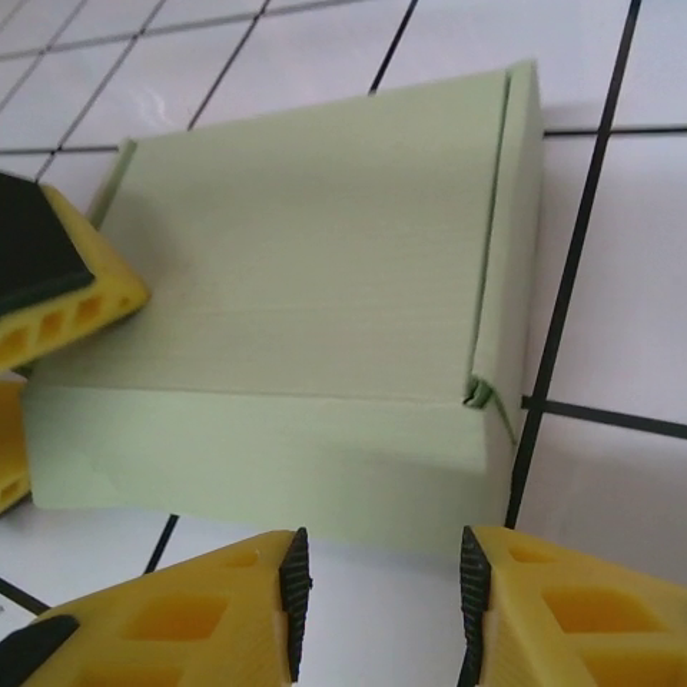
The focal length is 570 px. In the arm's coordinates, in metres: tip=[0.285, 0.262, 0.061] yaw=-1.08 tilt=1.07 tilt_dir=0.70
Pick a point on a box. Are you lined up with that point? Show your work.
Box: pixel (301, 285)
Spot straight below the gripper: (463, 603)
Error right in the picture: about -0.028 m
Error up in the picture: about 0.075 m
Picture right, in the arm's axes = (cos(yaw), sin(yaw)) = (cos(-1.08), sin(-1.08)) = (0.471, -0.882)
Picture up, in the arm's axes = (-sin(yaw), cos(yaw)) = (0.882, 0.471)
Move = error right * picture right + error up * picture up = -0.028 * (0.471, -0.882) + 0.075 * (0.882, 0.471) = (0.053, 0.060) m
Target = tip + move = (0.285, 0.262) + (0.053, 0.060) = (0.338, 0.322) m
Length of the move = sqrt(0.053^2 + 0.060^2) = 0.080 m
Lined up (within 0.02 m)? 0.080 >= 0.02, so no
